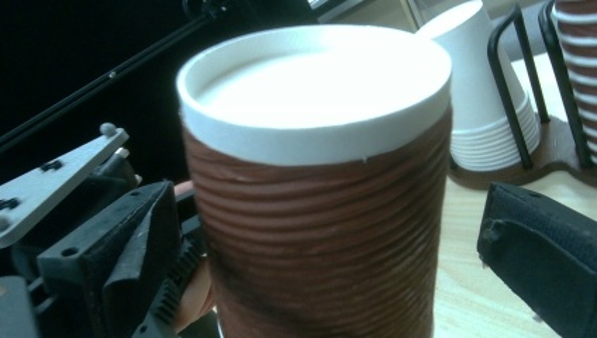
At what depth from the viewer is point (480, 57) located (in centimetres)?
23.4

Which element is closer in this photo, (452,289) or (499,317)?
(499,317)

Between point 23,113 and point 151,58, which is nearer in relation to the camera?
point 23,113

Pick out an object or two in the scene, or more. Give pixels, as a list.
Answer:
- cup [317, 240]

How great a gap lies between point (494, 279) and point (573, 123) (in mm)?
123

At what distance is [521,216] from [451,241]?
8.41 inches

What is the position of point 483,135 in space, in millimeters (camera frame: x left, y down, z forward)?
(-160, -28, 262)

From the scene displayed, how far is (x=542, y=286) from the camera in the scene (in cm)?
6.7

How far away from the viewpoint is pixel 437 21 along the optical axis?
0.851 feet

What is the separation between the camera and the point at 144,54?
3.896ft

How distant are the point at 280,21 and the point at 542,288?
1.54m

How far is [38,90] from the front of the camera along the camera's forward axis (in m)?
1.02

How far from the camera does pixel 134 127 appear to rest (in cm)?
118.7

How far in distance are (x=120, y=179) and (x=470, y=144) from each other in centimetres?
27.4

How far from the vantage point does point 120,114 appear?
1.15 meters

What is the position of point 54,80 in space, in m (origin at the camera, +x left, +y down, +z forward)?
(0.831, -0.300, 1.036)

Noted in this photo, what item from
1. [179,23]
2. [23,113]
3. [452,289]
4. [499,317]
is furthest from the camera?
[179,23]

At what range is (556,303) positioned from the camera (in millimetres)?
64
